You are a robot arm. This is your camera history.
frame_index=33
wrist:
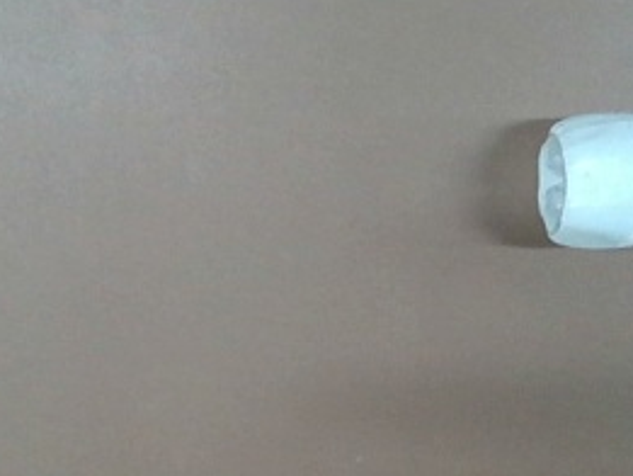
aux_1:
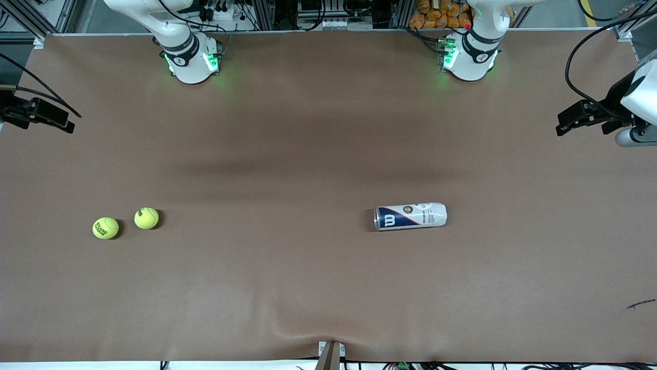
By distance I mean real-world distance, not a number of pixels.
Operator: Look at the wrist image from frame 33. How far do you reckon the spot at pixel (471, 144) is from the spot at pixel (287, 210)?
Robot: Close to 4.6 inches.
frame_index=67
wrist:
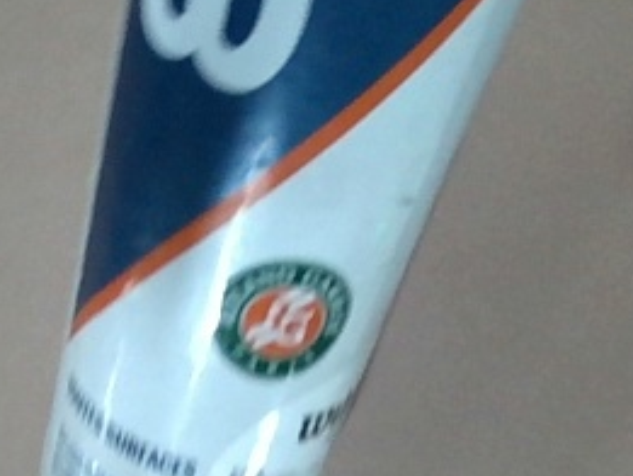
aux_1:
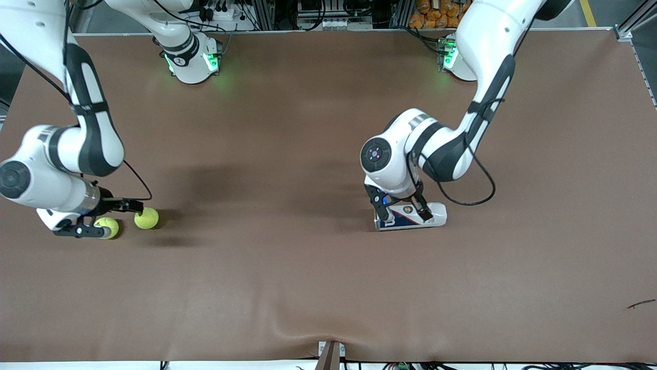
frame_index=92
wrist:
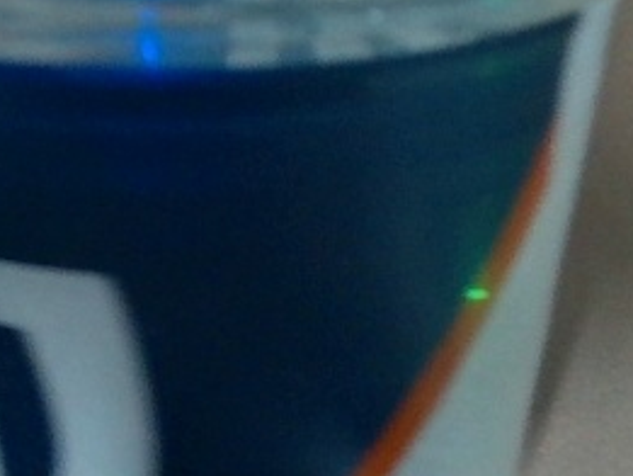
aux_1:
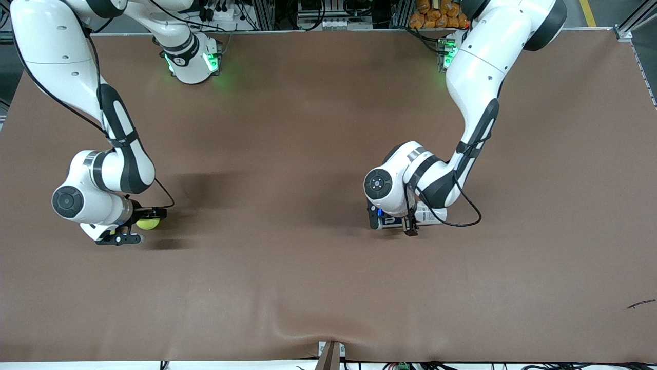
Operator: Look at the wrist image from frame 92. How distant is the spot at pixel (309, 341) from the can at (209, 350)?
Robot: I get 0.5 inches.
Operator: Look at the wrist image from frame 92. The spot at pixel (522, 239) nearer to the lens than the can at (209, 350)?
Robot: no
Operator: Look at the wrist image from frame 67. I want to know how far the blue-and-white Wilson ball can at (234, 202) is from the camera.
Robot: I'd estimate 6.6 inches.
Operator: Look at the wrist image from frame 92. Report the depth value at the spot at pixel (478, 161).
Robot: Approximately 4.6 inches.
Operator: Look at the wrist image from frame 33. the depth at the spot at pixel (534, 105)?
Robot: Depth: 22.7 inches.
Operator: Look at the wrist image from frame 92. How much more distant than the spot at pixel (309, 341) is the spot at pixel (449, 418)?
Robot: Roughly 0.8 inches farther from the camera.
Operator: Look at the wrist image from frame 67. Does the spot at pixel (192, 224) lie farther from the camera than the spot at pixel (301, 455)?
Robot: no
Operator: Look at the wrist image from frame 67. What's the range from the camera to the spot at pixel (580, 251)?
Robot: Maybe 9.7 inches.
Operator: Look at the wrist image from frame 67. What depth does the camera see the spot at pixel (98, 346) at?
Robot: Estimated at 7.8 inches.
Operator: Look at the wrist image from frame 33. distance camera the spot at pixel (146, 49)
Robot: About 22.2 inches.
